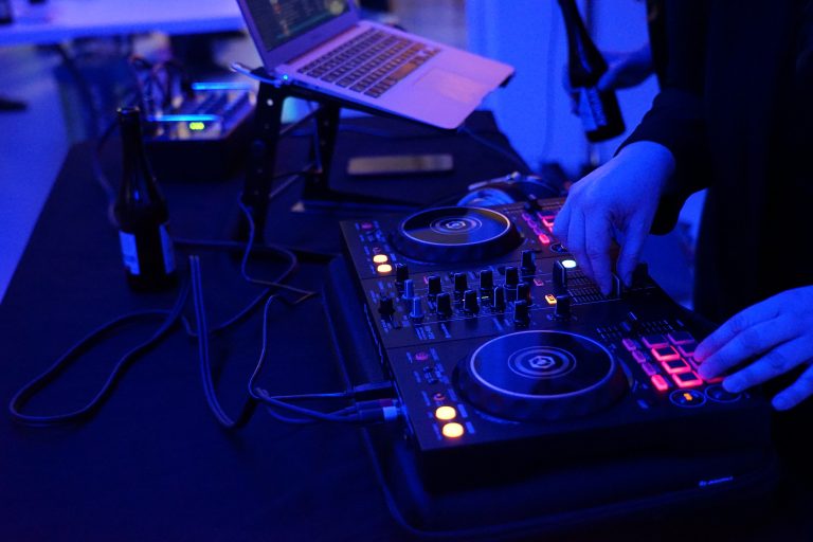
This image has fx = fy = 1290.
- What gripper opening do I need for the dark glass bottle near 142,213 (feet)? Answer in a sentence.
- I'd estimate 0.2 ft.
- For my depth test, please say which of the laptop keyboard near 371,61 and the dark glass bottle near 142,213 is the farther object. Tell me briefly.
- Farther: the laptop keyboard
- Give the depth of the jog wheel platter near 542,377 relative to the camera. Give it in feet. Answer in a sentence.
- That's 3.4 ft.
